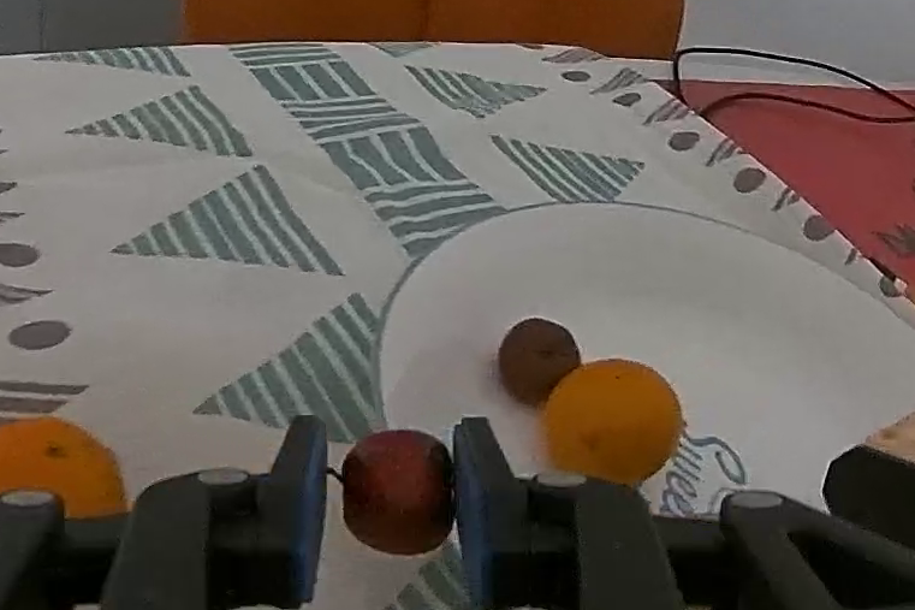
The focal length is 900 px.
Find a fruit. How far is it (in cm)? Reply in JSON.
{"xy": [400, 507], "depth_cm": 13.0}
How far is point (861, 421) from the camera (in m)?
0.277
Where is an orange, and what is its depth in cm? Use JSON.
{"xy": [615, 420], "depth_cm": 23.5}
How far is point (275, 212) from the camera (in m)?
0.343
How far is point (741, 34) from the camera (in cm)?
107.1
